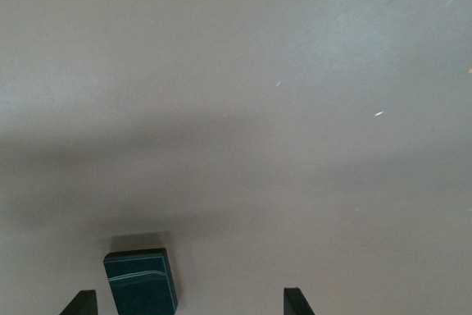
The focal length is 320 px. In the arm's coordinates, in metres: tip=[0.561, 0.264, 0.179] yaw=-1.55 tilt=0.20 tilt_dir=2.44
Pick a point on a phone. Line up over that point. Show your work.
Phone: pixel (141, 284)
Spot straight below the gripper: (222, 190)
Error right in the picture ≈ -0.092 m
Error up in the picture ≈ -0.109 m
Picture right, in the arm's axes = (cos(yaw), sin(yaw)) = (cos(-1.55), sin(-1.55)) = (0.021, -1.000)
Picture up, in the arm's axes = (-sin(yaw), cos(yaw)) = (1.000, 0.021)
Move = error right × picture right + error up × picture up = -0.092 × (0.021, -1.000) + (-0.109) × (1.000, 0.021) = (-0.111, 0.090) m
New position = tip + move = (0.561, 0.264) + (-0.111, 0.090) = (0.450, 0.354) m
Distance to move = √((-0.111)² + 0.090²) = 0.143 m
Lined up already (within 0.02 m)? 0.143 ≥ 0.02, so no
